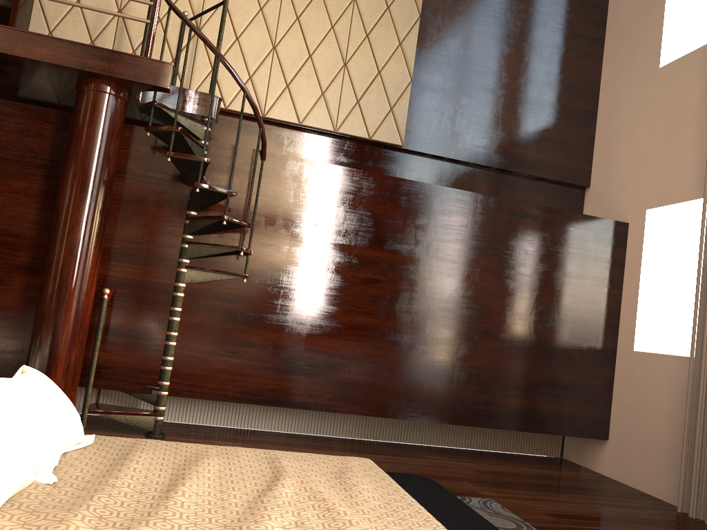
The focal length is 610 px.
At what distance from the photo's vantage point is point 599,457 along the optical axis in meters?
4.99

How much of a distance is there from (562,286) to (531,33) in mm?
2427

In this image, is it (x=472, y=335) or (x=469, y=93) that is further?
(x=469, y=93)

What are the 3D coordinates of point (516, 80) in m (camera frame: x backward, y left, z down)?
(-5.58, -1.49, -1.68)

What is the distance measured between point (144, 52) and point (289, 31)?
1.60 metres

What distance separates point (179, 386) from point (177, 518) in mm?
2730

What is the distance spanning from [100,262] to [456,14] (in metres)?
3.69

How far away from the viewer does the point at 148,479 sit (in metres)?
1.82

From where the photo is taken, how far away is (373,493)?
6.65 ft

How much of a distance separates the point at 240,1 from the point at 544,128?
2.88m

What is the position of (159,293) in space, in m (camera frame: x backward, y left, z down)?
(-4.15, 1.31, 0.19)

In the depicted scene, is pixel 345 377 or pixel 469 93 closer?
pixel 345 377

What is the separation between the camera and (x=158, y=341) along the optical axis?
4131 mm

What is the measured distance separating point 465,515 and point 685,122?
3835mm

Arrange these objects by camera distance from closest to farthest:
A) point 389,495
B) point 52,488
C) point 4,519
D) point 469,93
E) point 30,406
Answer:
point 4,519, point 52,488, point 30,406, point 389,495, point 469,93

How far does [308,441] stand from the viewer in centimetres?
465

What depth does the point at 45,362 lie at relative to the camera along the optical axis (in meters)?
3.61

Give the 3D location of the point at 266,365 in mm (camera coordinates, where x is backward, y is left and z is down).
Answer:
(-4298, 613, 705)

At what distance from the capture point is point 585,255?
497 cm

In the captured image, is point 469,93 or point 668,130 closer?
point 668,130

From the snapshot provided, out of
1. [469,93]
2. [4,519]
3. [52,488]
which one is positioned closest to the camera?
[4,519]

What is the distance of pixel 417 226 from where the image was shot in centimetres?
463

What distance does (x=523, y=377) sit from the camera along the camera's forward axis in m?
4.77
